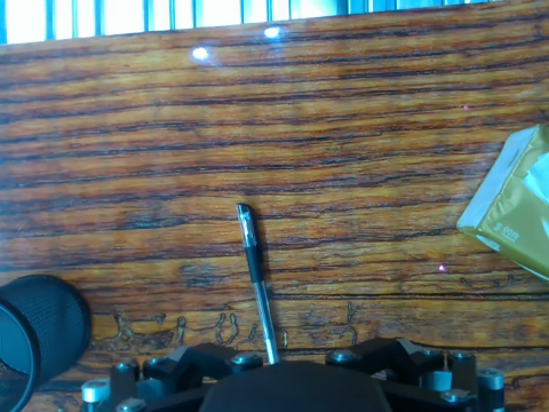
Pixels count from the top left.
Prompt: Report the depth value at the spot at (534, 26). Tell me briefly.
Response: Roughly 16.4 in.

Prompt: Find the distance between the spot at (358, 187) and the camera. Answer in a sentence.
Response: The spot at (358, 187) sits about 16.6 in away.

Prompt: Quick check: how far is the spot at (135, 25) from the spot at (201, 40)? Tell me briefly.
Response: Best guess: 2.2 in.

Prompt: If you stretched a string from the spot at (61, 298) straight to the spot at (374, 182), how long would it be? Tell me briefly.
Response: roughly 10.4 in

